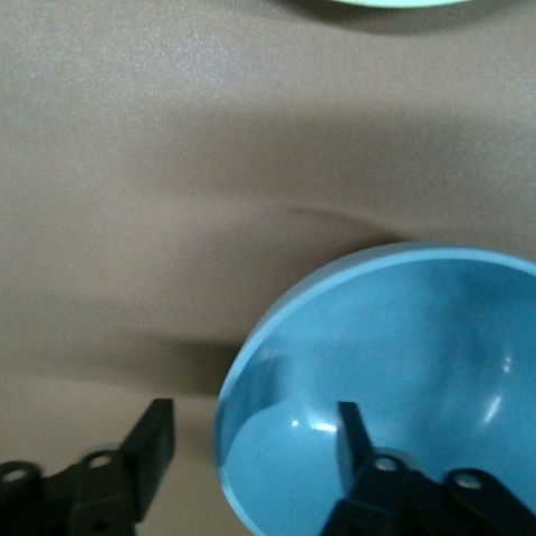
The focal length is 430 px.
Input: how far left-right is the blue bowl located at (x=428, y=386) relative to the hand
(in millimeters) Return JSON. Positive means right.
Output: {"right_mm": 74}
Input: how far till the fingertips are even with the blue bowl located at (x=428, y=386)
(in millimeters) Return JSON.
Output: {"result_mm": 25}
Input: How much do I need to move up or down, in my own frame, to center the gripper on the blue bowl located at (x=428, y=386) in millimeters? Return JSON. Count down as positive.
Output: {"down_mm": -10}
